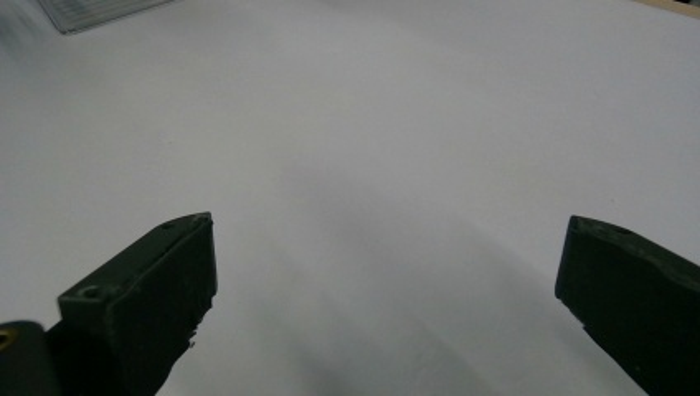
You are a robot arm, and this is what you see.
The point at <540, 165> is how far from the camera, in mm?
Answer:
Roughly 180 millimetres
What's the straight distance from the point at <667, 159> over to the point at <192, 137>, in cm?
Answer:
Roughly 25.1 centimetres
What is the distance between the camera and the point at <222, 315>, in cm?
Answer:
Roughly 13.5 centimetres
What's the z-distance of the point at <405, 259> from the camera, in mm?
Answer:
Roughly 149 millimetres
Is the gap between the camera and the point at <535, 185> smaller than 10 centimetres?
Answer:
No
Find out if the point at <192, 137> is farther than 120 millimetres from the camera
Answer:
Yes
